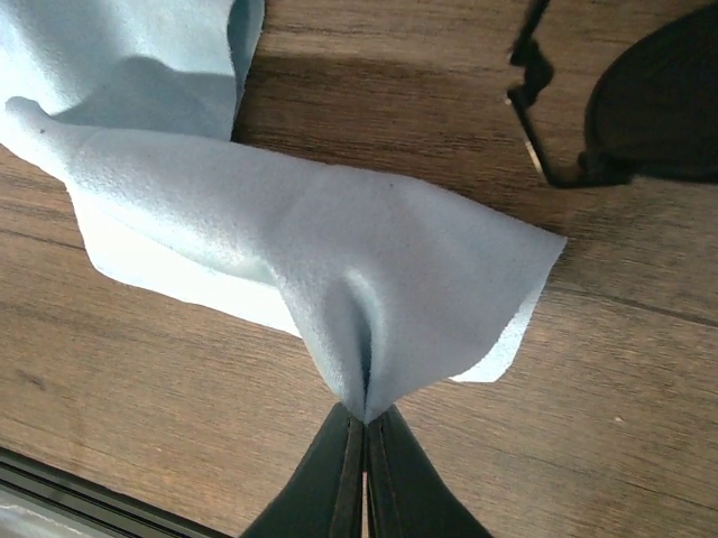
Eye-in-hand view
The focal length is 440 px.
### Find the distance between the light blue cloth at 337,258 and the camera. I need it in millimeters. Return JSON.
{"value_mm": 87}

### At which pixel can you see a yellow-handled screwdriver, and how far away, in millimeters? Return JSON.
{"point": null, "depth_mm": null}

